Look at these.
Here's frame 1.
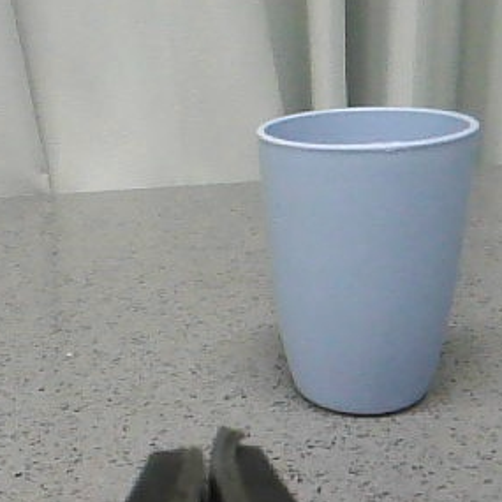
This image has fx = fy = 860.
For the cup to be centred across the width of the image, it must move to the left.
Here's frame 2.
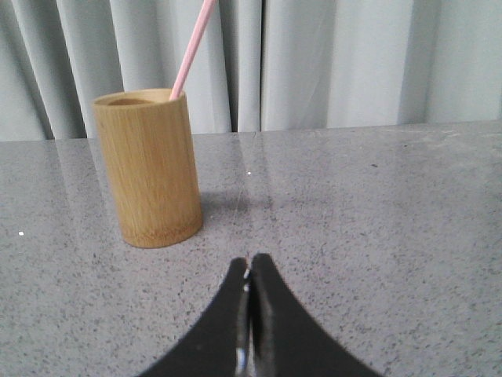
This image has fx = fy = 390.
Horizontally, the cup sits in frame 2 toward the left.
